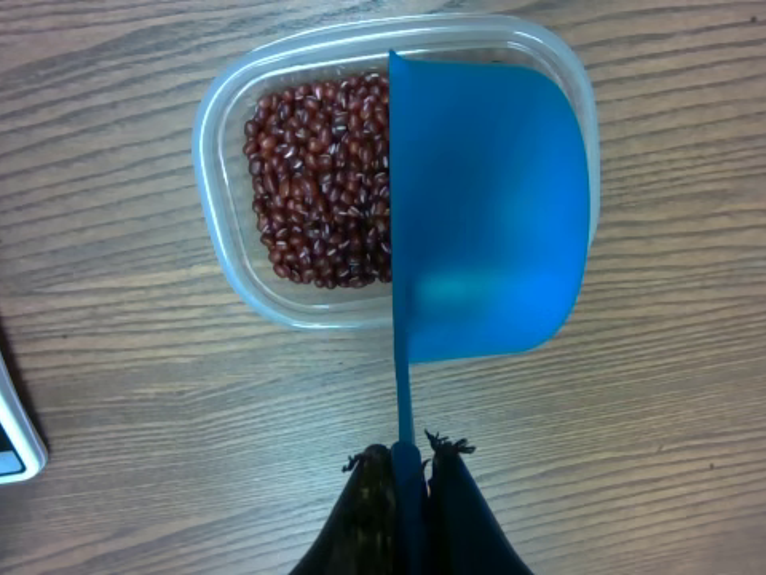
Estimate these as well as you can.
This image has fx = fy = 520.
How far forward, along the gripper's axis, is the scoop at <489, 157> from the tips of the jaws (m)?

0.101 meters.

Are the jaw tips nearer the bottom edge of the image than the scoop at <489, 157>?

Yes.

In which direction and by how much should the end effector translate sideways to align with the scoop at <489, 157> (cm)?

Roughly 2.0 centimeters right.

